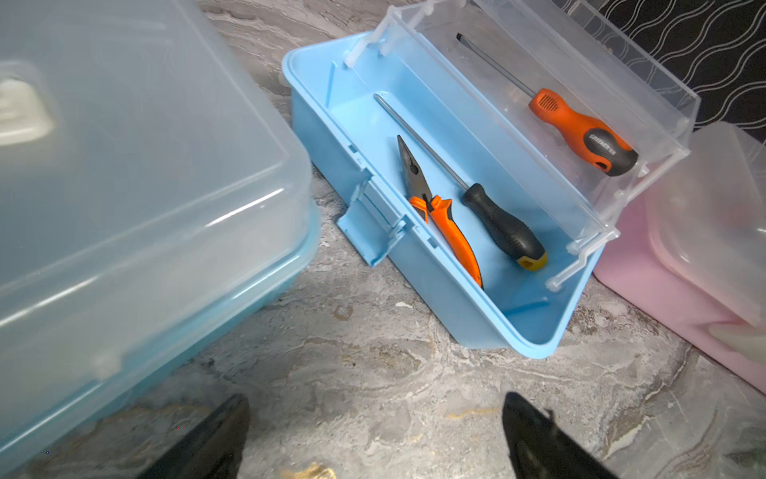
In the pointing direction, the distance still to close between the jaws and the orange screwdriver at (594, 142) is 159 millimeters.
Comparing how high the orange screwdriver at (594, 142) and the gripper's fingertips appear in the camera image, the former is higher.
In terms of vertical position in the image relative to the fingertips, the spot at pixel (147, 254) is further up.
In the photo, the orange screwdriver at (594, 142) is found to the right of the gripper.
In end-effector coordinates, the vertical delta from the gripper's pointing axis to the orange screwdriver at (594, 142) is 47 millimeters up.
